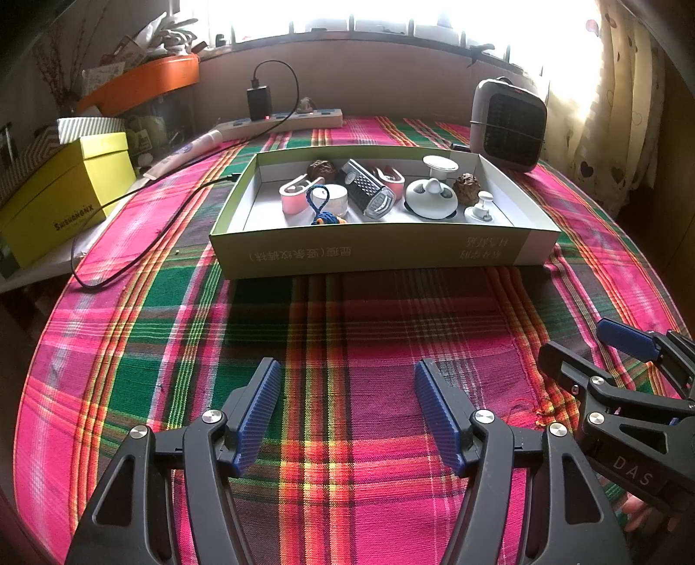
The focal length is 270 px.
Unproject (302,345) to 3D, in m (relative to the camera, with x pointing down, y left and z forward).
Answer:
(0.026, 0.023, 0.135)

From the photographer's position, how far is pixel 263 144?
14.20 inches

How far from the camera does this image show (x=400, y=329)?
14.1cm

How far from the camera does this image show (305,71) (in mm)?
445

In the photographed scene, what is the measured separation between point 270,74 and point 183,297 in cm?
58.4

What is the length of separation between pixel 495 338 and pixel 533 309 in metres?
0.045

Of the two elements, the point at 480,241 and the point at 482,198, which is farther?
the point at 482,198

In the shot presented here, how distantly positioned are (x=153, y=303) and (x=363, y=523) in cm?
18.2

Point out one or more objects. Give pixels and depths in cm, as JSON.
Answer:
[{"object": "shallow box", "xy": [370, 254], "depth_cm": 15.4}, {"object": "plaid cloth", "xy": [347, 330], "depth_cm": 14.1}, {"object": "grater", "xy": [370, 192], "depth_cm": 19.1}]

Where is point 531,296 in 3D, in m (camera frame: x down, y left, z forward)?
(0.001, -0.130, 0.157)

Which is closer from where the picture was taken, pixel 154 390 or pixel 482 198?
pixel 154 390

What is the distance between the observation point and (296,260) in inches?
5.96

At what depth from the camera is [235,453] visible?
0.206ft

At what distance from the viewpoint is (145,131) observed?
13.45 inches

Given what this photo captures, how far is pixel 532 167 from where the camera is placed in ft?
0.986

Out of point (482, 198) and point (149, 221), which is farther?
point (149, 221)

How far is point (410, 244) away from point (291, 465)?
12.9 cm

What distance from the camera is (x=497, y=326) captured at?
141mm
